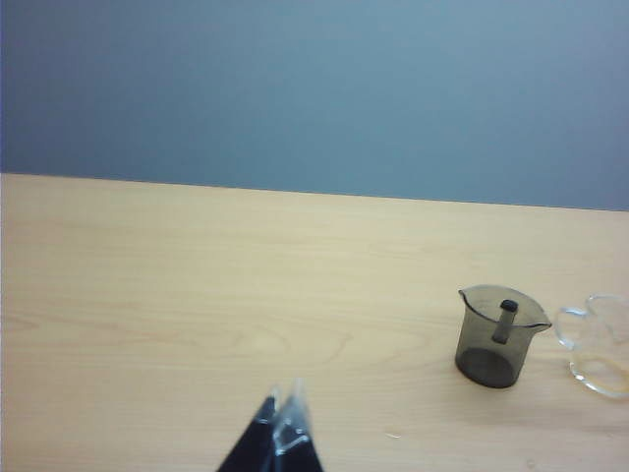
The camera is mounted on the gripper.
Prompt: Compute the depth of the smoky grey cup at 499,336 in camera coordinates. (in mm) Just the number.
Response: 329

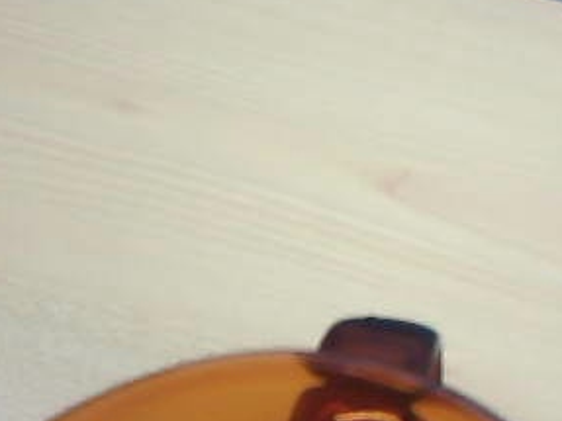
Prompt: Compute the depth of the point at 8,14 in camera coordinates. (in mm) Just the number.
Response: 349

